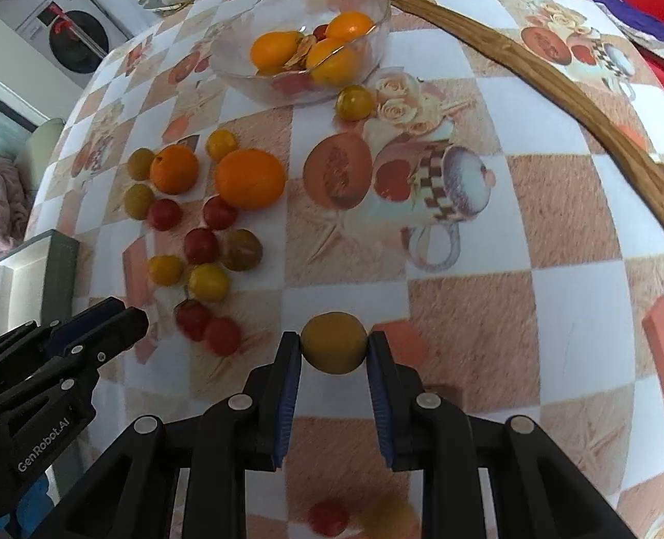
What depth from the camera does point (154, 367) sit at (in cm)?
17.6

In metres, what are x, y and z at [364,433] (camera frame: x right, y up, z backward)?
(0.015, -0.078, -0.136)

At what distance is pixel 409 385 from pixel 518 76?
207 millimetres

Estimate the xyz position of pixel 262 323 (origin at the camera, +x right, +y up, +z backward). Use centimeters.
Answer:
(-3.7, -2.9, -16.3)

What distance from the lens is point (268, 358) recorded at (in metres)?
0.158

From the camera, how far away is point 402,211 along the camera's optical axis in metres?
0.158

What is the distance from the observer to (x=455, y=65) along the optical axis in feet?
0.564

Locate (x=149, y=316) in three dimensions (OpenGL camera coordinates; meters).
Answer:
(-0.123, -0.032, -0.187)

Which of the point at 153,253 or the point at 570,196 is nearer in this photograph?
the point at 570,196

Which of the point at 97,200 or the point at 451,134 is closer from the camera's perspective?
the point at 451,134

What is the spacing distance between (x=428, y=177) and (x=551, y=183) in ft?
0.233

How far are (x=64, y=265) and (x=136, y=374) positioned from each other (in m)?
0.143

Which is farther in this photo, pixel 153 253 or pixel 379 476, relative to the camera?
pixel 153 253

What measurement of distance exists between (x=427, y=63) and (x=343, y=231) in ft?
0.452

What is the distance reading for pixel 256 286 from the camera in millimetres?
170

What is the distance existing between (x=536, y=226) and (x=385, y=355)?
0.107m

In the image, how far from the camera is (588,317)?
0.384 feet

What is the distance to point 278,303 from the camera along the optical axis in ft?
0.537

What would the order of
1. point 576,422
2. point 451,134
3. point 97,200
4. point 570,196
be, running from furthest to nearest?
point 97,200, point 451,134, point 570,196, point 576,422

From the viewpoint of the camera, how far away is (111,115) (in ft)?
0.951

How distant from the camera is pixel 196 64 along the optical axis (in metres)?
0.258

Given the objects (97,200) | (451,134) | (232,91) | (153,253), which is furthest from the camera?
(97,200)

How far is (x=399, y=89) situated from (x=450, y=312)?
142mm
